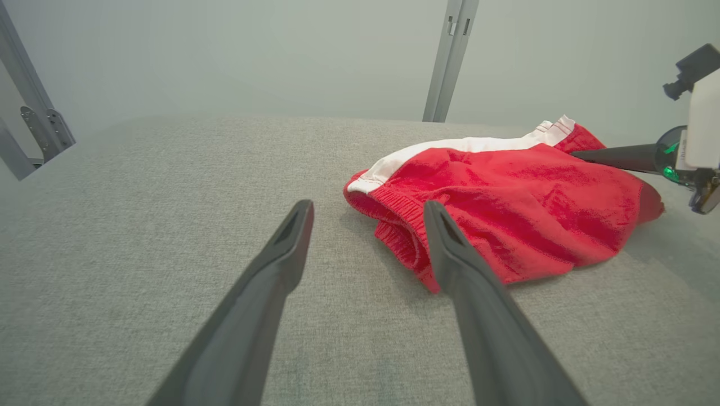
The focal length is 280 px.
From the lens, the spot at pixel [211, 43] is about 56.9 cm away.
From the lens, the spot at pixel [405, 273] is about 20.1 cm away.
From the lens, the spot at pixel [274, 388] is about 14.3 cm away.
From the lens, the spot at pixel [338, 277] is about 19.3 cm away.
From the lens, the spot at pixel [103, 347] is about 14.6 cm away.
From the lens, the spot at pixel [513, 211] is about 19.9 cm away.
